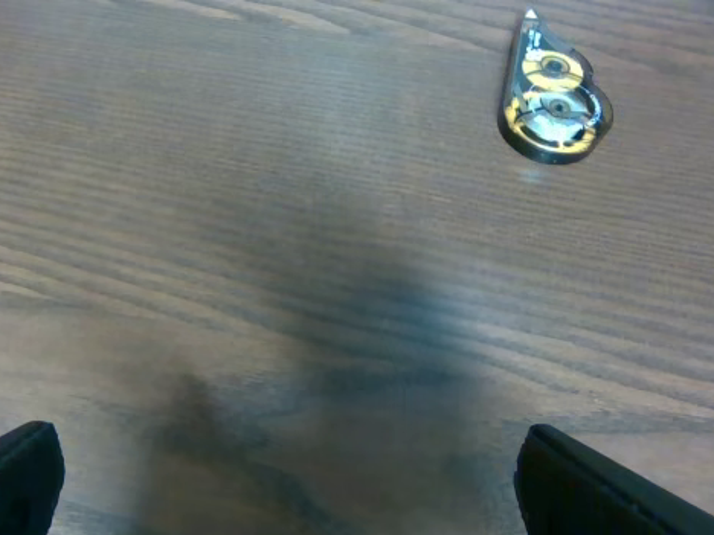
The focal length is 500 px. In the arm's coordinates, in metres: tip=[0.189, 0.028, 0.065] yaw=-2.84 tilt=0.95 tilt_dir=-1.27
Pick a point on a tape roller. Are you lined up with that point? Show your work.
Tape roller: at (554, 108)
Going straight down, the gripper lands at: (281, 488)
Offset right in the picture ≈ 0.122 m
Offset up in the picture ≈ 0.160 m
Picture right, in the arm's axes = (cos(yaw), sin(yaw)) = (cos(-2.84), sin(-2.84)) = (-0.955, -0.297)
Picture up, in the arm's axes = (-sin(yaw), cos(yaw)) = (0.297, -0.955)
Move = offset right × picture right + offset up × picture up = 0.122 × (-0.955, -0.297) + 0.160 × (0.297, -0.955) = (-0.069, -0.189) m
Target = tip + move = (0.189, 0.028) + (-0.069, -0.189) = (0.120, -0.161) m
Distance to move = √((-0.069)² + (-0.189)²) = 0.201 m
Lined up (within 0.02 m)? 0.201 ≥ 0.02, so no
